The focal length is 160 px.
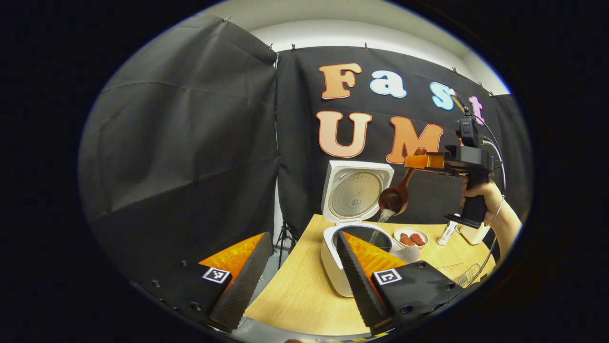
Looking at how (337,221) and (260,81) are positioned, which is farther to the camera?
(260,81)

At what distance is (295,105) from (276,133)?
0.814 feet

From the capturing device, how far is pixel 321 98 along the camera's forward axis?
836mm

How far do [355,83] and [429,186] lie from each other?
861 millimetres

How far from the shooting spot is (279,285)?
0.339 metres

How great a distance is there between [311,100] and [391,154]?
61.0 cm

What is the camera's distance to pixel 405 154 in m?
0.725

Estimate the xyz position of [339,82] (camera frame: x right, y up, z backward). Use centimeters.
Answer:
(21.8, 63.9, -78.2)

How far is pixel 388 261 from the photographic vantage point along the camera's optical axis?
0.082 metres

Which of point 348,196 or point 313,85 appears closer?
point 348,196

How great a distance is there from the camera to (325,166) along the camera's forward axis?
911 millimetres

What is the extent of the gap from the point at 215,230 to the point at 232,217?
11.9 cm

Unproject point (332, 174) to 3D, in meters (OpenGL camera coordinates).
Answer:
(0.072, -0.006, -0.399)

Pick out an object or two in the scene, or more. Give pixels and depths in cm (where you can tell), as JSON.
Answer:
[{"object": "cooker", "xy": [336, 268], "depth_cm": 31.8}, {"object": "bottle", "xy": [446, 232]}, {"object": "table", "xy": [304, 300]}, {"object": "spoon", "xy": [397, 193], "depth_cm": 29.5}]

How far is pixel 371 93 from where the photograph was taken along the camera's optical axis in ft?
2.426

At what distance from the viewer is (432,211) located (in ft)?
2.309

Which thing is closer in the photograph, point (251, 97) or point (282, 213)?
point (251, 97)

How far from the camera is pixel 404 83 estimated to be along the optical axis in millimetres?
650
